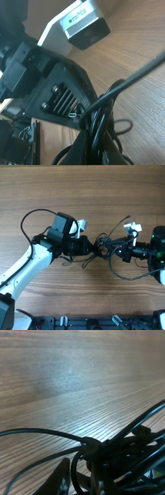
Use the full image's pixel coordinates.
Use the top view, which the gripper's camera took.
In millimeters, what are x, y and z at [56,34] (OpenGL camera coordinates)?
(-27, 51, -161)

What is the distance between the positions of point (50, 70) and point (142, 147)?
19.3cm

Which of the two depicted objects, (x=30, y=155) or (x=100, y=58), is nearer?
(x=30, y=155)

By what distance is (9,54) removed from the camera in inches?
6.80

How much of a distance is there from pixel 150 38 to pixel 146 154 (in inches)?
12.38

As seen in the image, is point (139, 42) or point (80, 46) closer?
point (80, 46)

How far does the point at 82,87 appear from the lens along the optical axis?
148 mm

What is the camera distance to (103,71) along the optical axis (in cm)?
48.1

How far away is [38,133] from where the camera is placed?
20.73 inches

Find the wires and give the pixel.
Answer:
(100, 101)

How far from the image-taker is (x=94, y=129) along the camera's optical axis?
88 mm

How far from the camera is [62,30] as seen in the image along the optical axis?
6.25 inches

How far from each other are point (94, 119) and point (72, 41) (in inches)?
3.78

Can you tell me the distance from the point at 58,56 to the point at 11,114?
7.639 ft

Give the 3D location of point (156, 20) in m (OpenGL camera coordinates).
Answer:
(0.230, 0.192, -0.439)

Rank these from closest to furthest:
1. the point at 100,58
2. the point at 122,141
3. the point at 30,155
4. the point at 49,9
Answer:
the point at 122,141 < the point at 30,155 < the point at 100,58 < the point at 49,9

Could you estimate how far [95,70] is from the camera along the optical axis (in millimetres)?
528

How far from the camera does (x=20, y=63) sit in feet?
0.463
